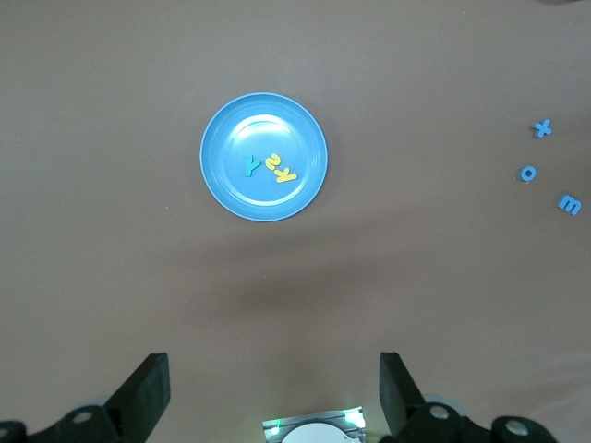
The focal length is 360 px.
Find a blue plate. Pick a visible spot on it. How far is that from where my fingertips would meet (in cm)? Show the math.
Where the fingertips would meet: pixel (275, 360), depth ≈ 16.4 cm
Blue plate: pixel (263, 143), depth ≈ 56.8 cm
Forward = object depth - fingertip depth = 56.8 - 16.4 = 40.4 cm
Right of the fingertips ≈ -4.5 cm
Down from the fingertips ≈ -19.2 cm
Straight-line distance = √(forward² + right² + down²) = √(40.4² + (-4.5)² + (-19.2)²) = 45.0 cm
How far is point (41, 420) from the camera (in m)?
0.663
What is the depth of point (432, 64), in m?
0.559
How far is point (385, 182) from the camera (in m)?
0.595
